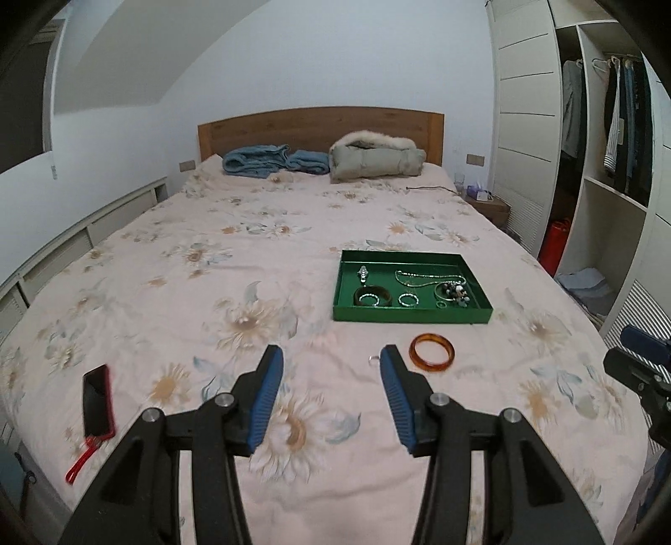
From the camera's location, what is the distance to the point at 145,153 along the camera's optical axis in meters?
1.52

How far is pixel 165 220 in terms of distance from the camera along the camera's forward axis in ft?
3.36

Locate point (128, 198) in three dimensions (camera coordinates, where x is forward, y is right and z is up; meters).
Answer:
(1.433, -1.568, 0.644)

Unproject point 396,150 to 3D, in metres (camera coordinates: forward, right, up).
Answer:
(1.308, 0.365, 0.755)

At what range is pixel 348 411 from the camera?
0.30 metres

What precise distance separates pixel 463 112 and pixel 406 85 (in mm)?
488

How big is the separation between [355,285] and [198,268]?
0.41 metres

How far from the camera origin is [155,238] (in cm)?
83.2

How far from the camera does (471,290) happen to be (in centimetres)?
50.9

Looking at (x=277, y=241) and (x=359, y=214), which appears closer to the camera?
(x=277, y=241)

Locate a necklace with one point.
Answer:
(423,277)

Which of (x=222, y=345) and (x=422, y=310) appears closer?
(x=222, y=345)

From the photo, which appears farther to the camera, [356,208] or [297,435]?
[356,208]

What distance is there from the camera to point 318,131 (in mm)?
1614

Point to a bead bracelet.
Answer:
(455, 291)

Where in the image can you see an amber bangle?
[432,351]

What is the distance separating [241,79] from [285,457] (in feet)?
7.20

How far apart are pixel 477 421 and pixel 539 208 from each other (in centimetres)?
175.3

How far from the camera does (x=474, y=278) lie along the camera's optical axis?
0.50 metres

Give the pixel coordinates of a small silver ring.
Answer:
[373,359]

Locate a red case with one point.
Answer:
(98, 400)

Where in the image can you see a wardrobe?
(587, 167)

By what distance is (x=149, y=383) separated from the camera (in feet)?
1.03
